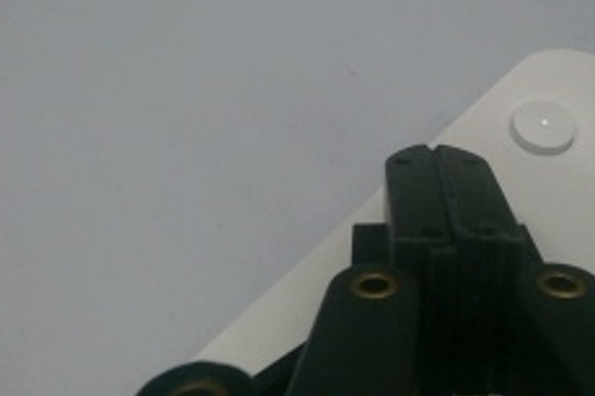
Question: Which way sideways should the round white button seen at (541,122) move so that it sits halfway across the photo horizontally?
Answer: left

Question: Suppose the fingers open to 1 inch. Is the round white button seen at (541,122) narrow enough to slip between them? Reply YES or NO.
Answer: YES

